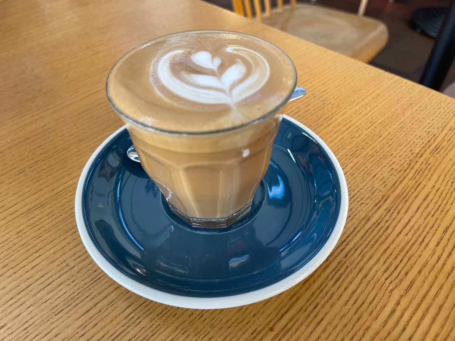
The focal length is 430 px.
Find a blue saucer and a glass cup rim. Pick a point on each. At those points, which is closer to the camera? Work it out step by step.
Blue saucer: pixel (227, 251), depth: about 22.4 cm
Glass cup rim: pixel (201, 132), depth: about 17.8 cm
Depths: 17.8 < 22.4
Answer: glass cup rim
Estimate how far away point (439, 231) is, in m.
0.23
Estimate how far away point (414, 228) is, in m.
0.23
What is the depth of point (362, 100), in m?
0.32
